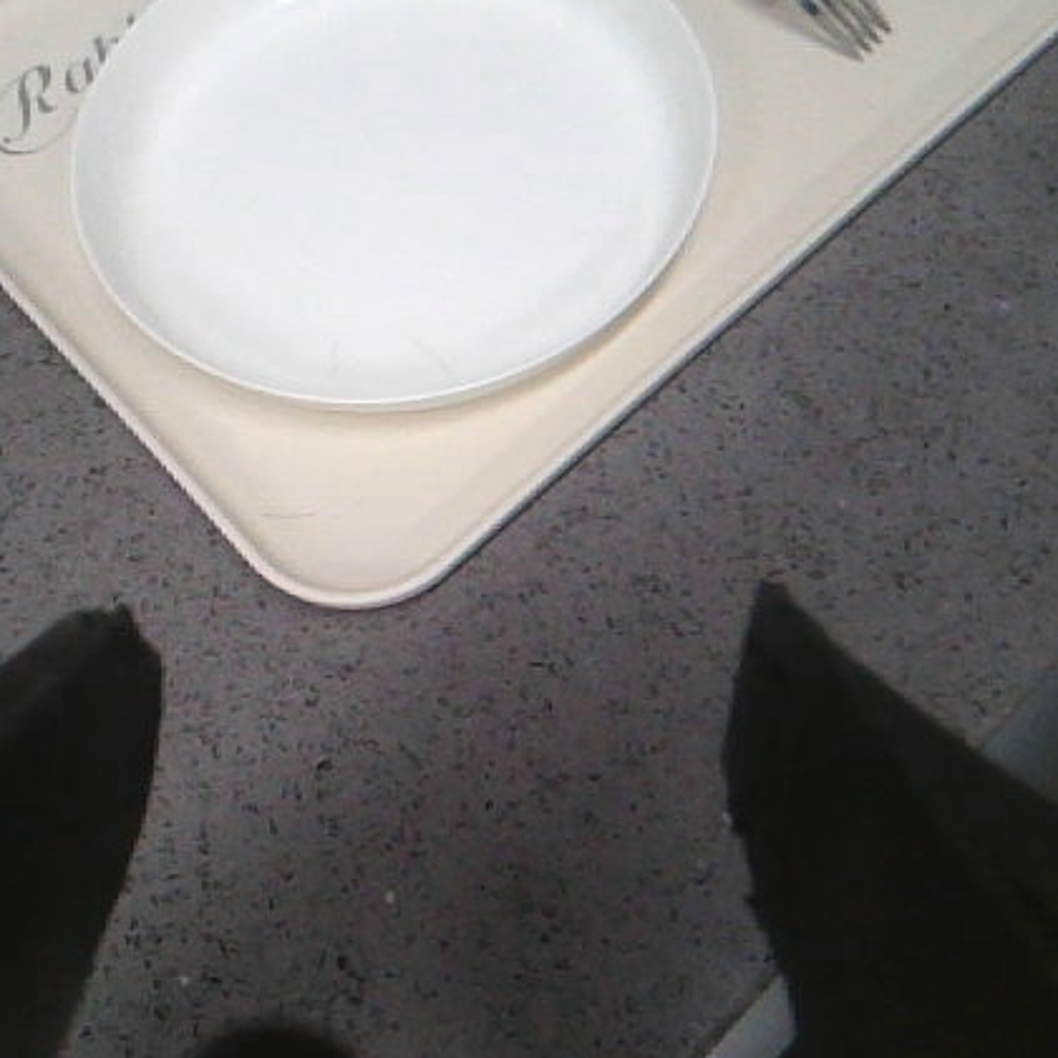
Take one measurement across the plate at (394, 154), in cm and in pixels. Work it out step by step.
Actual span ≈ 18.3 cm
Opposite edges: (74, 154), (714, 154)
Apparent span = 714 − 74 = 640 px
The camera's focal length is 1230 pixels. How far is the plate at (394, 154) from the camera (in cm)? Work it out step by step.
Distance = focal length × actual span / apparent span = 1230 × 18.3 / 640 = 35.2 cm
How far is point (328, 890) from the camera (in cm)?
27.3
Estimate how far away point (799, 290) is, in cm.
33.5
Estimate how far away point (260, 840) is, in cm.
28.0
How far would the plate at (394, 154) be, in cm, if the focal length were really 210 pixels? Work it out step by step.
Distance = focal length × actual span / apparent span = 210 × 18.3 / 640 = 6.0 cm
